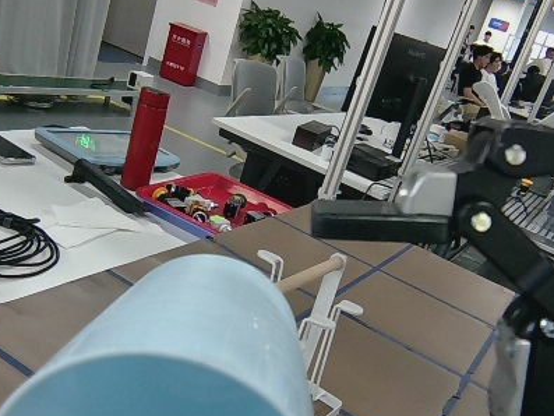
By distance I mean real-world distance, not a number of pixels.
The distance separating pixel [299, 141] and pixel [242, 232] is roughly 1.11 metres.
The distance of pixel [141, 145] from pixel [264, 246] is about 0.41 metres.
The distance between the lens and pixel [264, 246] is 1.15 metres.
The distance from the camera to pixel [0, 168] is 1.32 metres.
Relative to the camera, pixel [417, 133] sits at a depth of 1.95 metres.
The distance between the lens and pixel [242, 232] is 1.18 metres.
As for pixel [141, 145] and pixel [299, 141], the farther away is pixel [299, 141].
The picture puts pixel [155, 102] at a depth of 1.36 metres.
